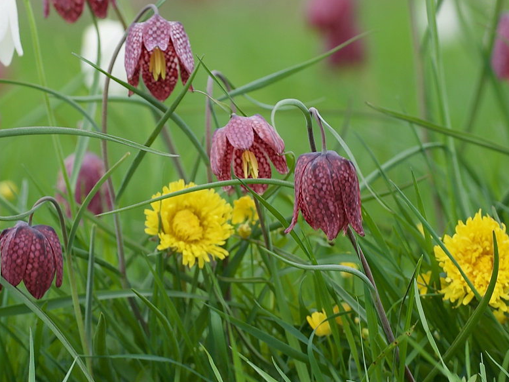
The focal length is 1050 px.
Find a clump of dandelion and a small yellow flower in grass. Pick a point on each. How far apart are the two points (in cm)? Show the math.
Clump of dandelion: pixel (190, 223), depth ≈ 45.9 cm
Small yellow flower in grass: pixel (481, 266), depth ≈ 46.7 cm
Offset across the image ≈ 13.1 cm
Depth offset = 46.7 - 45.9 = 0.8 cm
Straight-line distance = sqrt(offset across the image^2 + depth offset^2) = sqrt(13.1^2 + 0.8^2) = 13.1 cm
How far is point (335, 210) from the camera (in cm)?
41.1
